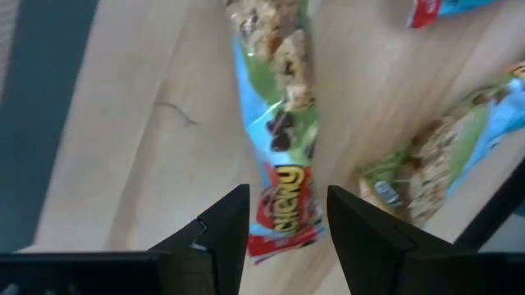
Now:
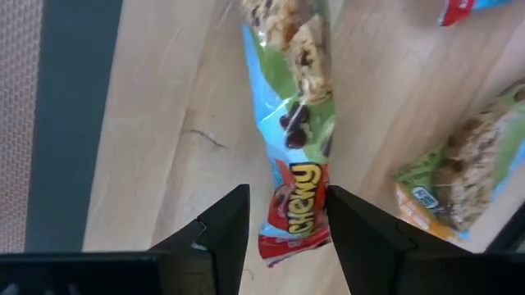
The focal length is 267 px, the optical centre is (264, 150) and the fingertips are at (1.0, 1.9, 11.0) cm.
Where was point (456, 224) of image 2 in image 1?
[412, 218]
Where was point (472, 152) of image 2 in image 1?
[432, 150]
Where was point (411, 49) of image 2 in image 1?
[384, 47]
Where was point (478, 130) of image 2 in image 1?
[439, 130]
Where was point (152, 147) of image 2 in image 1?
[124, 117]
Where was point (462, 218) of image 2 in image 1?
[418, 213]
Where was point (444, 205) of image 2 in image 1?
[402, 200]
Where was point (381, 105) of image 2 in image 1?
[352, 100]
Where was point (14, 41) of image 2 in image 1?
out of view
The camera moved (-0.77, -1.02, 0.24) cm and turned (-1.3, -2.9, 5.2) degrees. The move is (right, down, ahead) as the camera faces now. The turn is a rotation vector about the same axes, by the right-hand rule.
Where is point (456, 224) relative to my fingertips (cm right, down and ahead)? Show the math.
In image 1: (412, 218)
Lens distortion: small
Corrected for the turn = (412, 218) rotated by (1.3, 2.9, -5.2) degrees = (435, 199)
Parallax in y = 199 − 224 = -25 px
Pixels from centre = 199 − 150 = 49 px
Depth = (focal length × move down − pixels from centre × move ahead) ÷ parallax = (267 × (-1.02) − 49 × 0.24) ÷ (-25) = (-272.34 − 11.76) ÷ (-25) = -284.1 ÷ (-25) = 11.4 cm
Right of the camera = (x − centre x) × depth ÷ focal length = (456 − 264) × 11.4 ÷ 267 = 8.2 cm
Down from the camera = (y − centre y) × depth ÷ focal length = (224 − 150) × 11.4 ÷ 267 = 3.2 cm
From the fingertips = (right, down, depth) − fingertips = (8.2, 3.2, 11.4) − (1.0, 1.9, 11.0) = (7.2, 1.3, 0.4) cm
Between the fingers? no
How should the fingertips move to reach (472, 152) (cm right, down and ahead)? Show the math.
In image 1: (432, 150)
Lens distortion: small
Corrected for the turn = (432, 150) rotated by (1.3, 2.9, -5.2) degrees = (451, 127)
Parallax in y = 127 − 152 = -25 px
Pixels from centre = 127 − 150 = -23 px
Depth = (focal length × move down − pixels from centre × move ahead) ÷ parallax = (267 × (-1.02) − (-23) × 0.24) ÷ (-25) = (-272.34 − (-5.52)) ÷ (-25) = -266.82 ÷ (-25) = 10.7 cm
Right of the camera = (x − centre x) × depth ÷ focal length = (472 − 264) × 10.7 ÷ 267 = 8.3 cm
Down from the camera = (y − centre y) × depth ÷ focal length = (152 − 150) × 10.7 ÷ 267 = 0.1 cm
From the fingertips = (right, down, depth) − fingertips = (8.3, 0.1, 10.7) − (1.0, 1.9, 11.0) = (7.3, -1.8, -0.3) cm
Between the fingers? no
